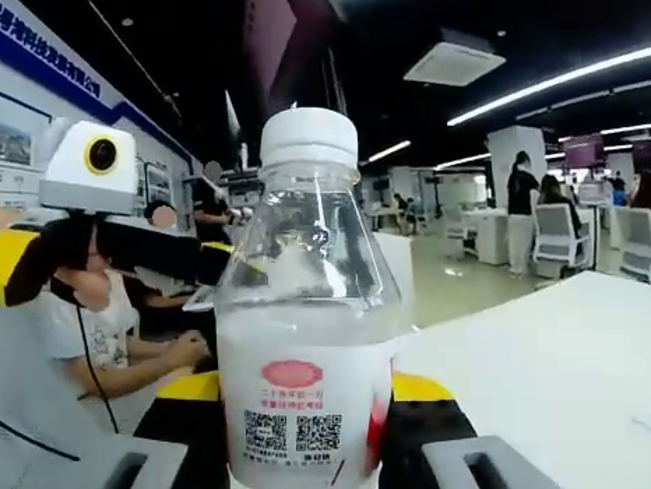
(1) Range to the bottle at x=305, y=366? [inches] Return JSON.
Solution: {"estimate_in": 3}
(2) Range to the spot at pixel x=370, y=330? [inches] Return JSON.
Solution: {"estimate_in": 3}
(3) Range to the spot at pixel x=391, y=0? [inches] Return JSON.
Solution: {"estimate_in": 75}
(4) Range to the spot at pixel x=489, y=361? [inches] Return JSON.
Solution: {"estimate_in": 16}
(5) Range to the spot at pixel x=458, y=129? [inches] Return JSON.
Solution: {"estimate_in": 200}
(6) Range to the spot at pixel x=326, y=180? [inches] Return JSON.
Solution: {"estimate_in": 4}
